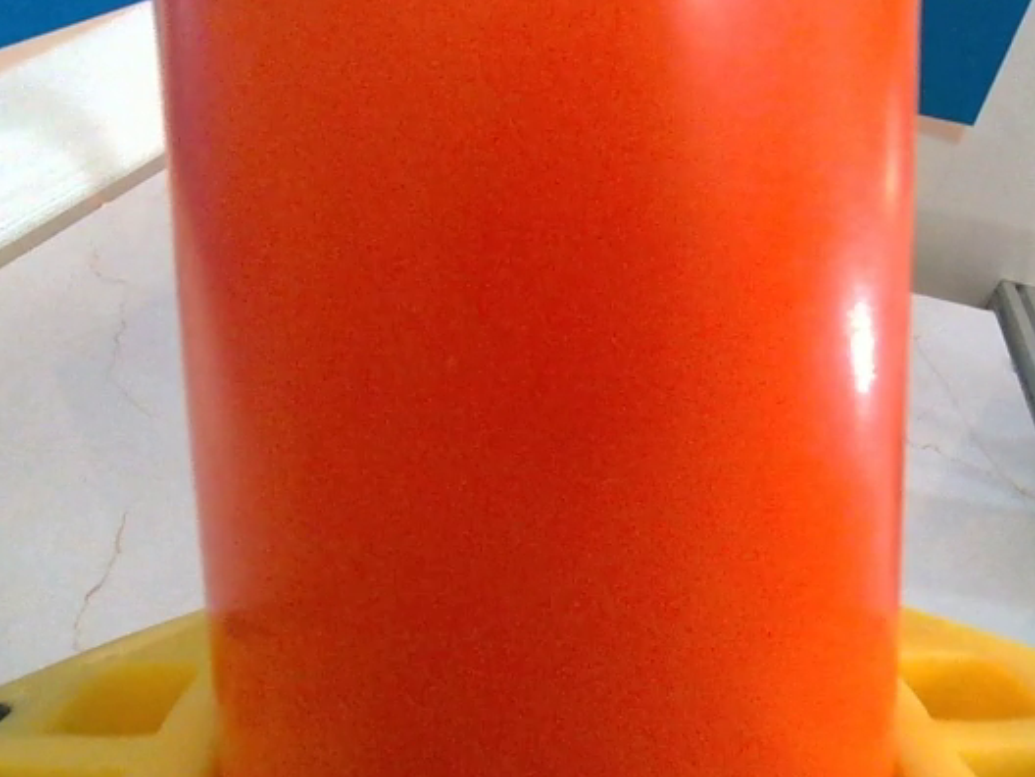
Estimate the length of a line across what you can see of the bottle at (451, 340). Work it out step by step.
Real size ≈ 5.2 cm
Edge pixels: (184, 361), (908, 306)
Size in the image = √((908 − 184)² + (361 − 306)²) = 726 px
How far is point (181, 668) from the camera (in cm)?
6.9
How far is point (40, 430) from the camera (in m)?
0.418
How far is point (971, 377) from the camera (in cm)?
54.8
